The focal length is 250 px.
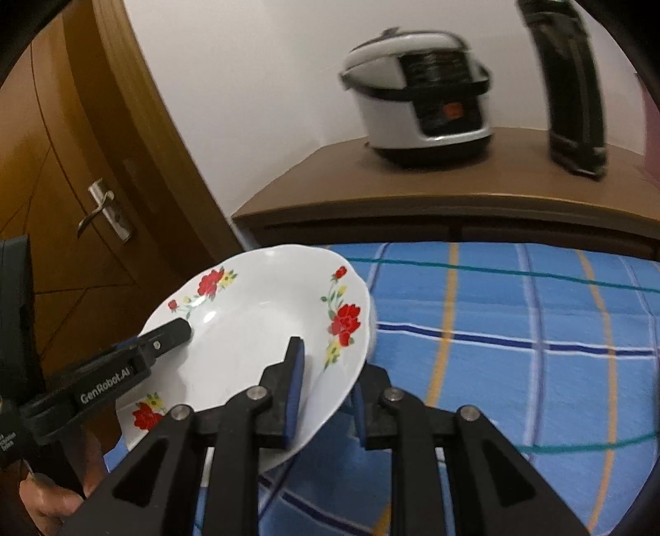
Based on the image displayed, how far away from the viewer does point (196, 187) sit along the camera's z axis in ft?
1.186

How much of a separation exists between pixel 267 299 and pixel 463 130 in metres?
0.313

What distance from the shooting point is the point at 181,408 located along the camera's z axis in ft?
0.218

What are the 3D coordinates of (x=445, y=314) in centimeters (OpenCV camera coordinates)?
(10.2, 2.7, 19.1)

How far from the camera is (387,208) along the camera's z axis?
294 mm

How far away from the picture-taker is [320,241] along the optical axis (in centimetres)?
38.4

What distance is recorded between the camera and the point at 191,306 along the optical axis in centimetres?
19.0

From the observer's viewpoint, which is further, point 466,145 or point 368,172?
point 368,172

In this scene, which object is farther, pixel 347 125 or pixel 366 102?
pixel 347 125

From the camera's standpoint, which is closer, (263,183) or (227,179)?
(227,179)

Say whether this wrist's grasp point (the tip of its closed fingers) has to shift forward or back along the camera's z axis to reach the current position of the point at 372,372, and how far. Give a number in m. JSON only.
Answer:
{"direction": "back", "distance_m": 0.035}

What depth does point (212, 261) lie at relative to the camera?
0.419 meters

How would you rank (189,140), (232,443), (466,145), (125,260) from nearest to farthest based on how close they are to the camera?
(232,443)
(466,145)
(189,140)
(125,260)

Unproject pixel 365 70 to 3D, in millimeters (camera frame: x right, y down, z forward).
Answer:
(56, -272, 237)

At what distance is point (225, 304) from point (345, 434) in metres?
0.134

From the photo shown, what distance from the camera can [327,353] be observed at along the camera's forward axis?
12.0 centimetres

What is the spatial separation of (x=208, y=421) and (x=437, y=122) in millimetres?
354

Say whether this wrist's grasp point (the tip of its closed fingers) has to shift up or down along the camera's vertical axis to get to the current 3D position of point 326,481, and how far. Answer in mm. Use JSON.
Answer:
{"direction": "down", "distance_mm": 93}

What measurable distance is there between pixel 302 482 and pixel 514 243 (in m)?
0.295

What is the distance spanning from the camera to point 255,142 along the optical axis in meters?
0.460

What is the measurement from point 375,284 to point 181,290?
0.181 metres

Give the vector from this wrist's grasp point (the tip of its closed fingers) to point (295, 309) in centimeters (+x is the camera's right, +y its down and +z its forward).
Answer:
(-1.8, -1.8, 3.7)

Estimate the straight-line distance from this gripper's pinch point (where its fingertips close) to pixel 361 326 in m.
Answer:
0.030

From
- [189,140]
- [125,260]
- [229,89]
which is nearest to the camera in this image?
[189,140]

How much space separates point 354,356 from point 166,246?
534 mm

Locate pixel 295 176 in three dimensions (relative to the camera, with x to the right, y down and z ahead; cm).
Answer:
(-5.3, -21.8, 48.7)

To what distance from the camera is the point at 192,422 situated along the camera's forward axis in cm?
6.3
